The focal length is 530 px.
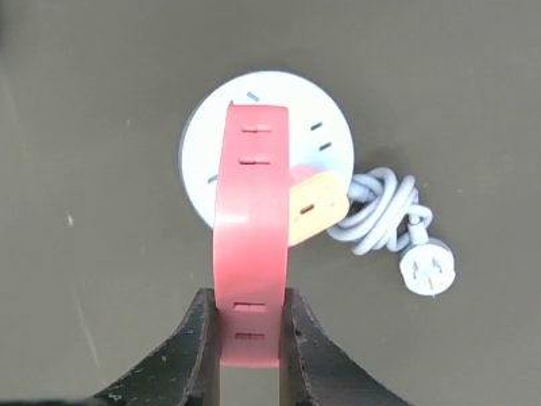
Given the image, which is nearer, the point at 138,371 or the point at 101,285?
the point at 138,371

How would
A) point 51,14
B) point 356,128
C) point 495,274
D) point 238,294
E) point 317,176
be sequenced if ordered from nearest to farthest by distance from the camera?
point 238,294 → point 317,176 → point 51,14 → point 356,128 → point 495,274

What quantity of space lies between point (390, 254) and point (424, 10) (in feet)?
0.527

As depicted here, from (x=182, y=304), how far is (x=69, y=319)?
6.9cm

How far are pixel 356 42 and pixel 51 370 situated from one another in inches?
10.94

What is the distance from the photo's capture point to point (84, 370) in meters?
0.323

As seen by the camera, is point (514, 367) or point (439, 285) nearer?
point (439, 285)

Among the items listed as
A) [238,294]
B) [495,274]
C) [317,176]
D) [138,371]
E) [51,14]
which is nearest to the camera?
[138,371]

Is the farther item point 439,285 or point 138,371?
point 439,285

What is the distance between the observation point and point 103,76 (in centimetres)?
30.2

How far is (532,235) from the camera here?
1.282ft

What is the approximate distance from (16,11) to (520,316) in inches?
15.53

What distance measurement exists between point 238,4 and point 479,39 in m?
0.164

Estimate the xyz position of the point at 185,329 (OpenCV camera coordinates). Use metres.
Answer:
(-0.018, 0.027, 0.110)

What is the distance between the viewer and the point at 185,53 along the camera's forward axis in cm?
31.2

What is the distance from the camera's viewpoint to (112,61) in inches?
11.91

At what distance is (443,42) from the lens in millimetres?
350

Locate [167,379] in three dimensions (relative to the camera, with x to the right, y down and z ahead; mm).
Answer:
(-17, 29, 85)

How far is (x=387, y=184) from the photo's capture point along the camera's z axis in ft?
1.019

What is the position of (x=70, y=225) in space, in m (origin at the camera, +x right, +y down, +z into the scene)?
(-0.117, 0.014, 0.310)

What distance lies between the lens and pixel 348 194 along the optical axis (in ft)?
1.074

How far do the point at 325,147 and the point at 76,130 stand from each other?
14.3 centimetres

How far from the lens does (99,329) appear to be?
1.057 ft
